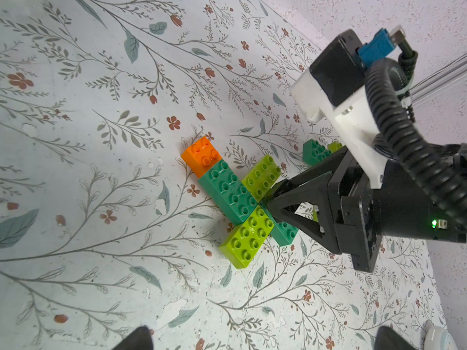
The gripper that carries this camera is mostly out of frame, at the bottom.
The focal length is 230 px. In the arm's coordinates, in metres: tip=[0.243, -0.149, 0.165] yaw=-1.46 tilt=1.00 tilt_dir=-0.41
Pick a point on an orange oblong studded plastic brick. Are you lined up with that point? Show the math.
Orange oblong studded plastic brick: pixel (200, 155)
Where the gripper would land if lowered vertically: (160, 316)
Error right in the image ~ 0.014 m
Error up in the image ~ 0.155 m
Image right, in the arm's axes = (cos(yaw), sin(yaw)) = (cos(-1.46), sin(-1.46)) = (0.111, -0.994)
Image up, in the arm's axes = (-sin(yaw), cos(yaw)) = (0.994, 0.111)
Move = error right * image right + error up * image up = 0.014 * (0.111, -0.994) + 0.155 * (0.994, 0.111) = (0.156, 0.003) m
Goal = tip + move = (0.243, -0.149) + (0.156, 0.003) = (0.399, -0.146) m
Distance to move = sqrt(0.156**2 + 0.003**2) = 0.156 m
Lined up (within 0.02 m)? 0.156 >= 0.02, so no
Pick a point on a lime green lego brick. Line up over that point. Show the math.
Lime green lego brick: pixel (244, 240)
Where the gripper would land if lowered vertically: (160, 316)
Error right in the image ~ 0.064 m
Error up in the image ~ 0.067 m
Image right, in the arm's axes = (cos(yaw), sin(yaw)) = (cos(-1.46), sin(-1.46)) = (0.111, -0.994)
Image up, in the arm's axes = (-sin(yaw), cos(yaw)) = (0.994, 0.111)
Move = error right * image right + error up * image up = 0.064 * (0.111, -0.994) + 0.067 * (0.994, 0.111) = (0.074, -0.056) m
Goal = tip + move = (0.243, -0.149) + (0.074, -0.056) = (0.317, -0.205) m
Distance to move = sqrt(0.074**2 + (-0.056)**2) = 0.093 m
Lined up before moving (within 0.02 m)? 0.093 >= 0.02, so no
